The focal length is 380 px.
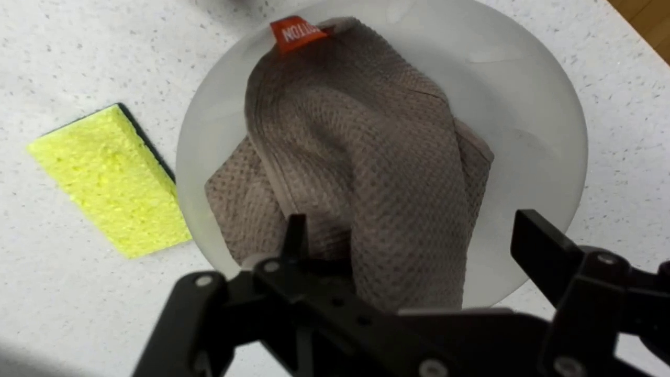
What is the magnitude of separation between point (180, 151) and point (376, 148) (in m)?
0.093

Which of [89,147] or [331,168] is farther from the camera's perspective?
[89,147]

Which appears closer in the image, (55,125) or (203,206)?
(203,206)

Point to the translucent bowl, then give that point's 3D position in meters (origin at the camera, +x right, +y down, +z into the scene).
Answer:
[544, 120], at (0.095, -0.032, 0.176)

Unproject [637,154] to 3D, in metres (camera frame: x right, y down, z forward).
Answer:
(0.212, -0.025, 0.272)

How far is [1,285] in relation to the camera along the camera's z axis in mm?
353

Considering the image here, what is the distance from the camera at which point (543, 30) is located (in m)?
0.232

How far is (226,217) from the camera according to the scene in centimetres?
18.9

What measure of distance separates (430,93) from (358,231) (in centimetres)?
11.7

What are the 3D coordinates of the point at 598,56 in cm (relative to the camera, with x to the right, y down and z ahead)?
(16.2, -8.3, 23.9)

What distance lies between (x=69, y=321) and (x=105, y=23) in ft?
0.975

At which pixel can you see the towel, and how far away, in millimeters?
[387, 141], 166 millimeters

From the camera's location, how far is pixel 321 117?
0.178 metres

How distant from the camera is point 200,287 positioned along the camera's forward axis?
0.341 feet

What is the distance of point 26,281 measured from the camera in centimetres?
35.1

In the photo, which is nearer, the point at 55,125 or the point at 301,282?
the point at 301,282

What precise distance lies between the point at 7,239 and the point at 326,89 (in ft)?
1.047

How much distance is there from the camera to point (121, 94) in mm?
258

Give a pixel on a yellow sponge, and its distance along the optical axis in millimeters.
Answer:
(112, 180), 273 millimeters

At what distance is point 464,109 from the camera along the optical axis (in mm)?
246
